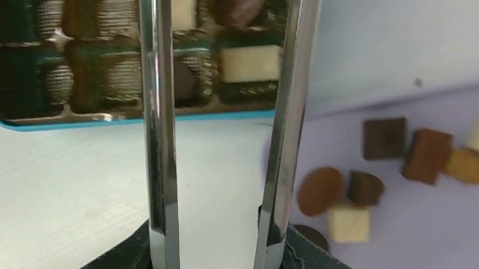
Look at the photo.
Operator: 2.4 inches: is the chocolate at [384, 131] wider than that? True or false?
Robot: False
